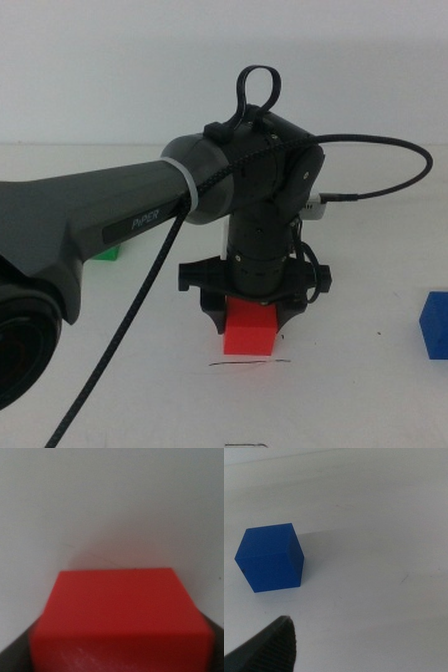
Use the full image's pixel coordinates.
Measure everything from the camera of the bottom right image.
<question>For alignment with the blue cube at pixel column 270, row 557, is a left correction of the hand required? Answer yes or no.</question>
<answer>yes</answer>
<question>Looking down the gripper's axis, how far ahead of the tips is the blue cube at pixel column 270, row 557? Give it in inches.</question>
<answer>6.2</answer>
